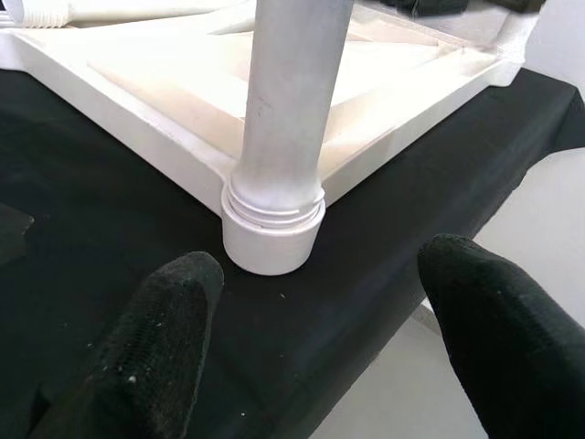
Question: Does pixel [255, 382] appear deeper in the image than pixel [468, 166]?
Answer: Nope

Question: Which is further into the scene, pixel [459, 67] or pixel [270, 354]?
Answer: Pixel [459, 67], it's more distant.

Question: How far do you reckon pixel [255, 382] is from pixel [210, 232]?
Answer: About 92 millimetres, straight-line.

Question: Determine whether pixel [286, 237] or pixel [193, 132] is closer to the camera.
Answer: Closer: pixel [286, 237]

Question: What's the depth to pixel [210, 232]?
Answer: Depth: 222 millimetres.

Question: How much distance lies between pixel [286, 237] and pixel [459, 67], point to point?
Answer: 390 millimetres

